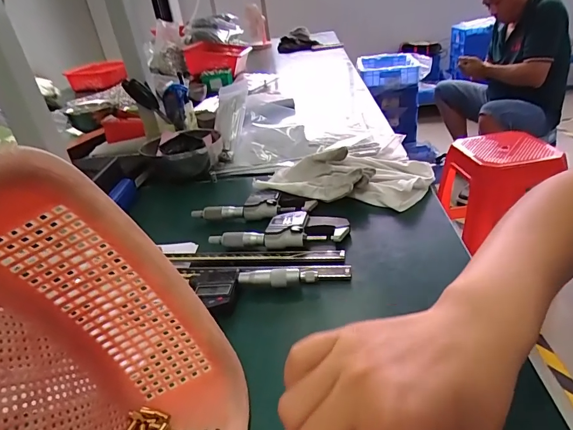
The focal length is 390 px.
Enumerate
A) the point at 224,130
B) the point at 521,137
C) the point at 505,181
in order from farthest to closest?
the point at 521,137
the point at 505,181
the point at 224,130

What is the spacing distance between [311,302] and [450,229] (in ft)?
0.577

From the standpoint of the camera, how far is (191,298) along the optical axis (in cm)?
25.8

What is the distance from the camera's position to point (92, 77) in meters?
1.655

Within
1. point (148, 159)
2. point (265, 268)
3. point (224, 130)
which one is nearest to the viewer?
point (265, 268)

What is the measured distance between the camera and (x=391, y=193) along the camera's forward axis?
1.600ft

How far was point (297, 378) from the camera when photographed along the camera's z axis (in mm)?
187

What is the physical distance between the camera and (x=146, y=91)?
0.685m

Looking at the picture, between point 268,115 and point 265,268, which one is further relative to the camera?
point 268,115

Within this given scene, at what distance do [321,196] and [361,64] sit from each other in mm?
1860

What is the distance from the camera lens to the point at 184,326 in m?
0.257

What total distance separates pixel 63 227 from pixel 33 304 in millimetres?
55

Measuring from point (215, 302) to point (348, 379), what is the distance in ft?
0.694

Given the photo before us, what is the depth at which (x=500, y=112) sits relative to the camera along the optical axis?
1.595m

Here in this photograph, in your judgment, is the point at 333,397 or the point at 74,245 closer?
the point at 333,397

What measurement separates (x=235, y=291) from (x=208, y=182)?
29.5cm

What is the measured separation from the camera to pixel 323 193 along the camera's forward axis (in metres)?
0.505

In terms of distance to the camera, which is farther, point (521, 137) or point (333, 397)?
point (521, 137)

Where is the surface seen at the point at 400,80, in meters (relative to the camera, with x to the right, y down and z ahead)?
(0.570, -0.673, 1.914)

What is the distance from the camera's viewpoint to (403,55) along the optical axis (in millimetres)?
1969

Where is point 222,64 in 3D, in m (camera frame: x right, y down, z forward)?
(-0.251, -0.594, 1.567)

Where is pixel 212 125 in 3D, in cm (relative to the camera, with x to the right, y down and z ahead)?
(-14.7, -18.0, 79.6)

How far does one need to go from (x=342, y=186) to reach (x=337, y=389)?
0.349 metres
